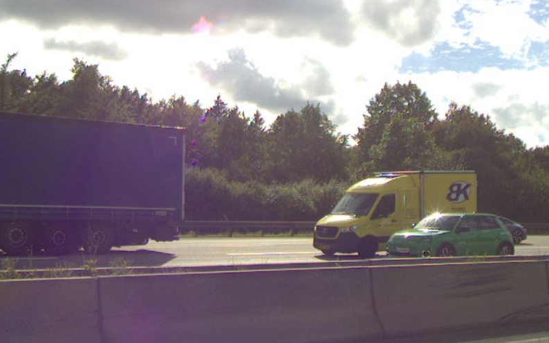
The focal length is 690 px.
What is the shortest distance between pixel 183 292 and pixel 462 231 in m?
14.2

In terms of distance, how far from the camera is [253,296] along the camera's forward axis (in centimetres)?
733

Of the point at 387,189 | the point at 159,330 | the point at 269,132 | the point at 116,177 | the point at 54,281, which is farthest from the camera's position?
the point at 269,132

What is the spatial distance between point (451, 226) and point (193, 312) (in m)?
14.0

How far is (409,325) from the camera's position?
334 inches

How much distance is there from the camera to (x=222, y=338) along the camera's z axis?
6.80 meters

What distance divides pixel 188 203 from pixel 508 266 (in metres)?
13.9

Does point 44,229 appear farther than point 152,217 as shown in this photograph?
No

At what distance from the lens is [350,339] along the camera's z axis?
775 centimetres

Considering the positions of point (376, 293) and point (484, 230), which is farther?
point (484, 230)

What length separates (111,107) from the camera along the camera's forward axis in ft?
193

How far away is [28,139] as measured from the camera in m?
19.3

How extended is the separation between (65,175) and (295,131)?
58.1m

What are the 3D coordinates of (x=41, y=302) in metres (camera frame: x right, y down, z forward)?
(-2.09, 1.13, 5.89)

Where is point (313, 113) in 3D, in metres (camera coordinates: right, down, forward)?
(4.00, -6.06, 77.15)

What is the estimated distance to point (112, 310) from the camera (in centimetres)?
629

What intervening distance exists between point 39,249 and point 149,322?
46.5 ft

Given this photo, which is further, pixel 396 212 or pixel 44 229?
pixel 396 212

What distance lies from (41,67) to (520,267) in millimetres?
69747

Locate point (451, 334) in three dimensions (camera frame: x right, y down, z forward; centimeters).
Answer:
(206, 185, 836)

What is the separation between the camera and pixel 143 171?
21.7m

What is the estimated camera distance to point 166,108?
3052 inches

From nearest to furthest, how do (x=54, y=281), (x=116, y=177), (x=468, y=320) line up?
(x=54, y=281)
(x=468, y=320)
(x=116, y=177)
